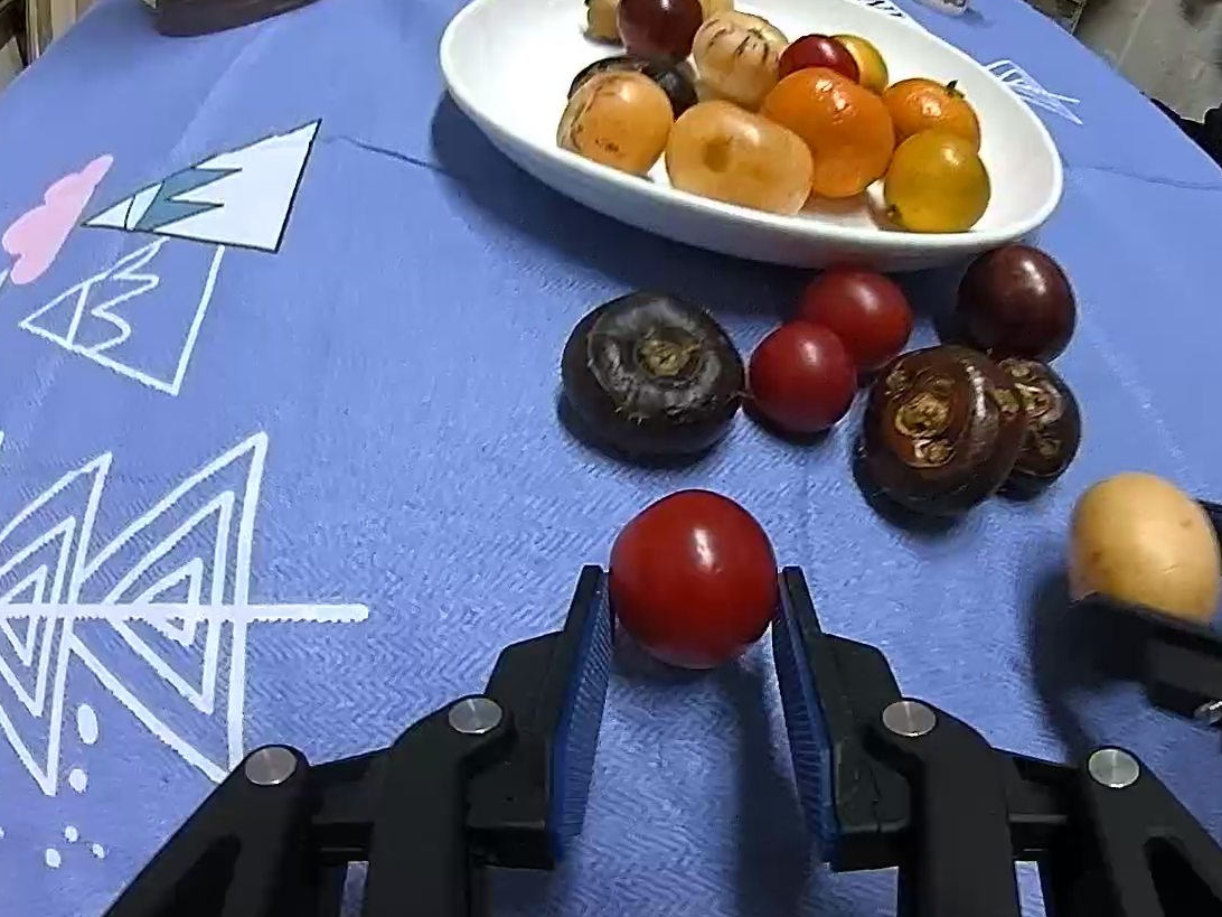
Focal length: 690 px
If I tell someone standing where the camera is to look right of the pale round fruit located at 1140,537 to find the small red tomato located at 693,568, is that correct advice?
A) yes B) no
B)
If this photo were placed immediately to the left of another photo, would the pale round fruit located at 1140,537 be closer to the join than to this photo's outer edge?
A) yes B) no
A)
